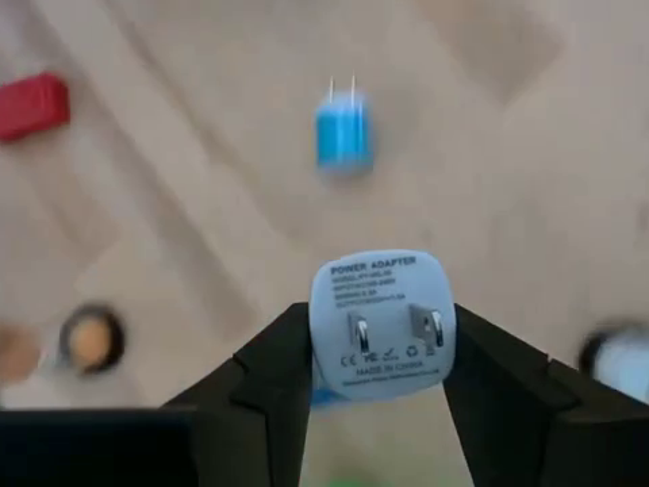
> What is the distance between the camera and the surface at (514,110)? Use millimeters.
240 millimeters
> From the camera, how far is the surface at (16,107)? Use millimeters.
302 millimeters
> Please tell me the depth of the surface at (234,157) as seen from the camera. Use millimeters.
277 millimeters
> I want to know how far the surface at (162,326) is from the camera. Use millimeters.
278 millimeters
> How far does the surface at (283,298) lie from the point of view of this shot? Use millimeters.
261 millimeters
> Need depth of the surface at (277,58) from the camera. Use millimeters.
277 millimeters
